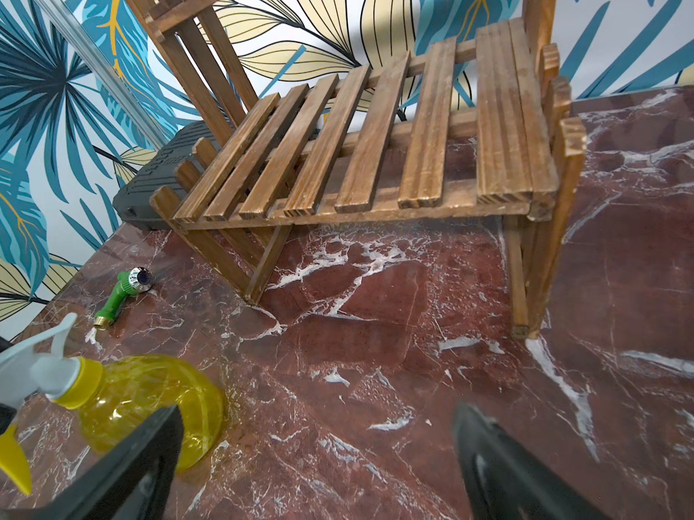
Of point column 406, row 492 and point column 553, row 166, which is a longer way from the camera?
point column 406, row 492

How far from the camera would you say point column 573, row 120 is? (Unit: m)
0.141 meters

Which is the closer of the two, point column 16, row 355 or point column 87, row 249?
point column 16, row 355

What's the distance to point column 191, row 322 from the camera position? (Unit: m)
0.384 meters

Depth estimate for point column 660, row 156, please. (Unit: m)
0.327 meters

